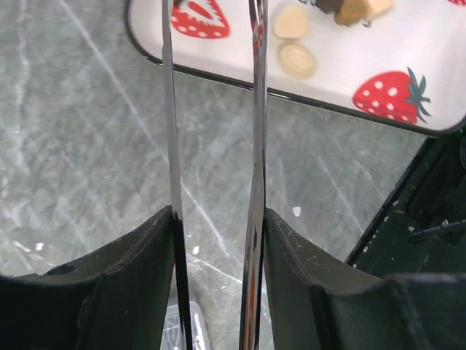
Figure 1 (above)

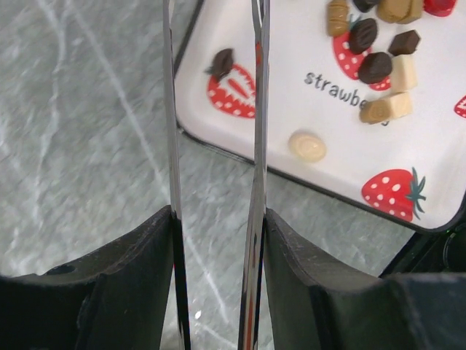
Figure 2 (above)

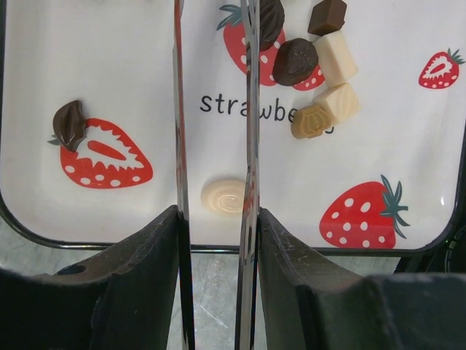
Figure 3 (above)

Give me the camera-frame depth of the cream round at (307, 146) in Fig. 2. Its depth is about 30.7 centimeters.
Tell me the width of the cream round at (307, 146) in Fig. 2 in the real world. Around 3.8 centimeters, I'd say.
